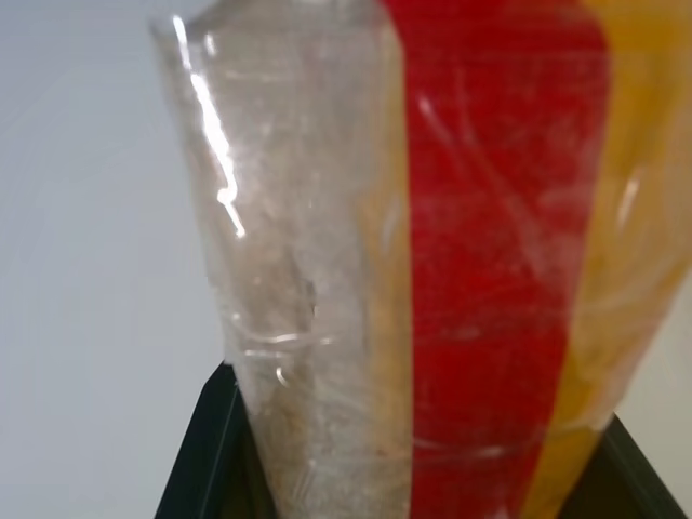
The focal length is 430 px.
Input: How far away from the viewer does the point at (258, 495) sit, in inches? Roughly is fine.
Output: 3
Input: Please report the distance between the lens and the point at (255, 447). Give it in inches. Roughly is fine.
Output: 3
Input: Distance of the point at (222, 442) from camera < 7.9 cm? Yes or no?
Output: Yes
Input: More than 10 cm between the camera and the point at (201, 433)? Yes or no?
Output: No
